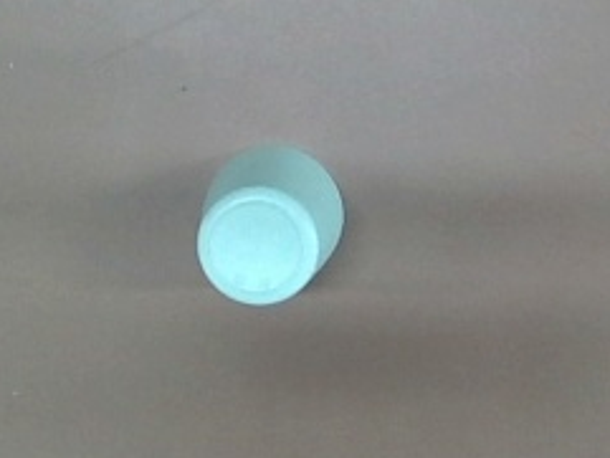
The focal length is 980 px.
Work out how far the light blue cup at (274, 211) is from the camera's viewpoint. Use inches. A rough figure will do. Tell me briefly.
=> Measured from the camera, the light blue cup at (274, 211) is 18 inches away.
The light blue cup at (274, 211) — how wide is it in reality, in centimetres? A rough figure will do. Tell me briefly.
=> To grasp the light blue cup at (274, 211), the gripper must open about 6 centimetres.
